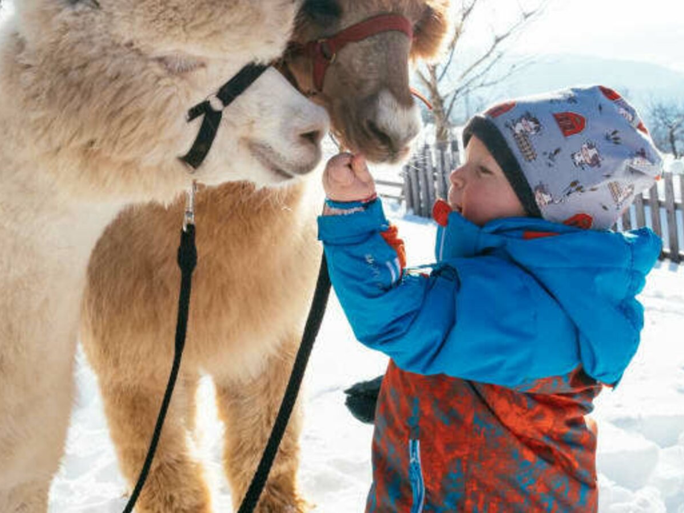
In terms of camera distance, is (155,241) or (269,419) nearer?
(155,241)

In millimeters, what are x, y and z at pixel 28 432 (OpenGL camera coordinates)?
(-714, -401, -1611)

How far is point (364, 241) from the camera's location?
1.33 m

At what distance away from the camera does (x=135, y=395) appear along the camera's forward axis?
236 centimetres

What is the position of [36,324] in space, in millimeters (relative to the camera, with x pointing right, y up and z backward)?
(-655, -145, -1516)

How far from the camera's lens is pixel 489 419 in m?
1.52

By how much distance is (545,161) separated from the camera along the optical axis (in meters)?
1.45

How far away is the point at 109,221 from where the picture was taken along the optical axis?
1.56 m

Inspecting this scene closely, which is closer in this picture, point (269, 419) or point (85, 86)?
point (85, 86)

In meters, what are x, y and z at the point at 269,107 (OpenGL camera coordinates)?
(-0.14, 0.28, -1.34)

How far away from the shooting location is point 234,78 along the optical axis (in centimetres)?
130

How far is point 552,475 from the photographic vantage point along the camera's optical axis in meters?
1.54

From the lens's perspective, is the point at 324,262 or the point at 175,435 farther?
the point at 175,435

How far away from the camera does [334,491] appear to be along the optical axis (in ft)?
9.52

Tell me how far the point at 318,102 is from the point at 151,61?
2.39 ft

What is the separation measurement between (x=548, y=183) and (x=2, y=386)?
4.05 feet

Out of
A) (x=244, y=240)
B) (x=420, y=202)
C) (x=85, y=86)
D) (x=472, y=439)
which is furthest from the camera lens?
(x=420, y=202)

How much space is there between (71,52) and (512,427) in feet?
3.77

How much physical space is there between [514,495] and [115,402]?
1419mm

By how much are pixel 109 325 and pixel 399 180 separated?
13.5 metres

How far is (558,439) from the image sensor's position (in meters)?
1.55

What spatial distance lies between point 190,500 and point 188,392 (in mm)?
365

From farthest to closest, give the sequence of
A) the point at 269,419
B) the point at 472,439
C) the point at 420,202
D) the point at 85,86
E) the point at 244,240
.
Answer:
1. the point at 420,202
2. the point at 269,419
3. the point at 244,240
4. the point at 472,439
5. the point at 85,86
